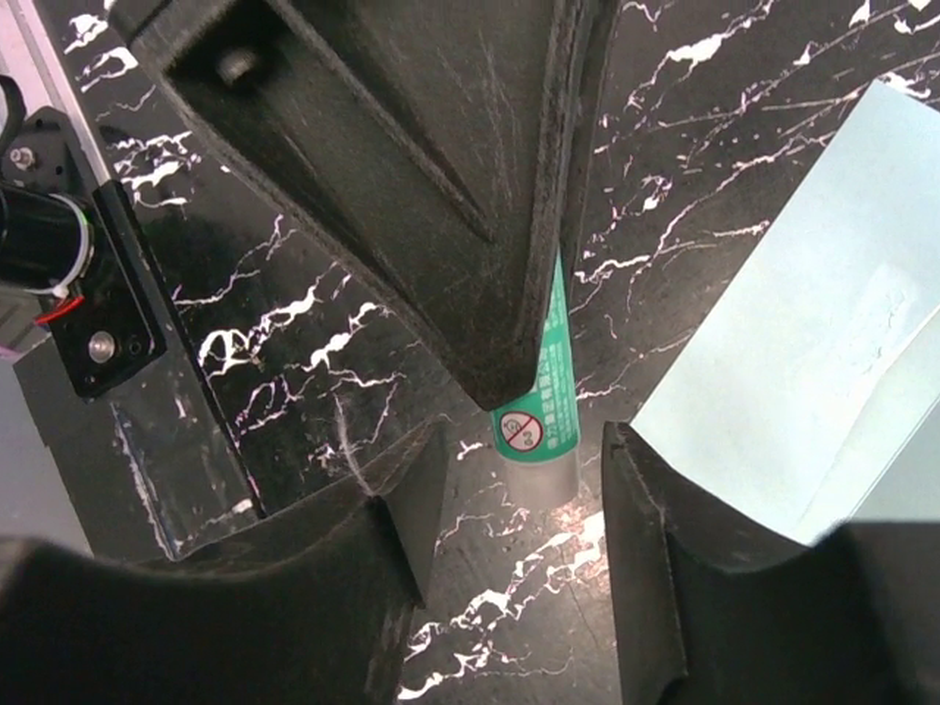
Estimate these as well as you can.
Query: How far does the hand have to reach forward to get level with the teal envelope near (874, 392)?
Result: 96 mm
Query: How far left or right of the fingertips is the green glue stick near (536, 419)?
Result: 4 mm right
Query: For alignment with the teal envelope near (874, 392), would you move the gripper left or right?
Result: right
